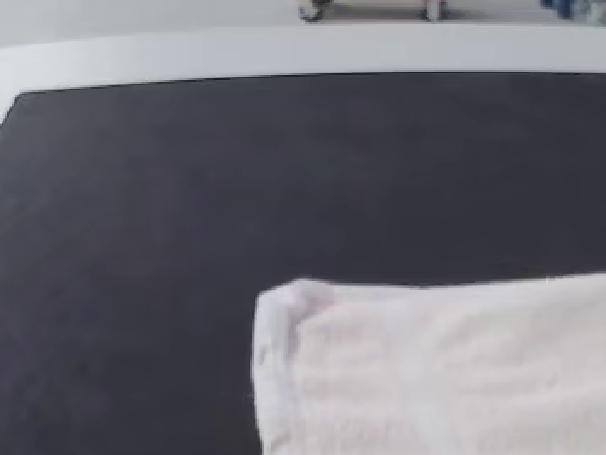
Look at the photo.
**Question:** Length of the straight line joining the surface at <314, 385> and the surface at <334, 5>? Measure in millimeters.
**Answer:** 3591 mm.

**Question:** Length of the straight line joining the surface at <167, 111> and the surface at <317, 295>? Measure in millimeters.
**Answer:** 337 mm.

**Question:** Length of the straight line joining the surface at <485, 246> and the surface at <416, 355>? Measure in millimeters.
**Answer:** 127 mm.

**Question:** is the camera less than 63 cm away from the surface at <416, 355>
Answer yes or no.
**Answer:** Yes.

